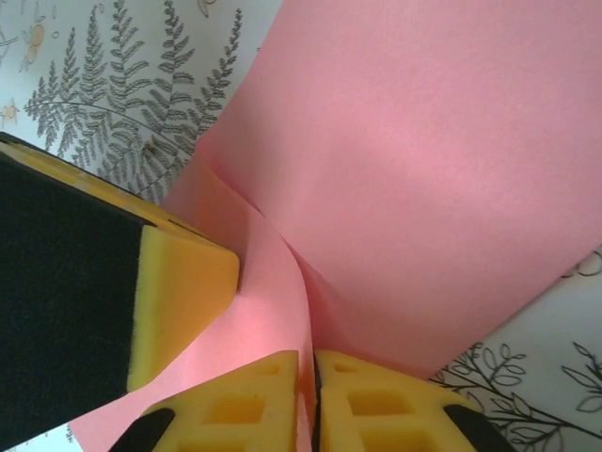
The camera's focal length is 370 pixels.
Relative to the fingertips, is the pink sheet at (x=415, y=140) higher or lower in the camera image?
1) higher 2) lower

1)

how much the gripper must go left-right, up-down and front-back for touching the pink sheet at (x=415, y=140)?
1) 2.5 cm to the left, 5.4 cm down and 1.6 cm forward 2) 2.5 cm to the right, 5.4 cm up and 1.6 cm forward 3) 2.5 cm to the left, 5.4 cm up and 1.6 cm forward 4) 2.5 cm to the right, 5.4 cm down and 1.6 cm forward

2)

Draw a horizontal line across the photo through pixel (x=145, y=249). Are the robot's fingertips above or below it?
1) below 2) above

1)

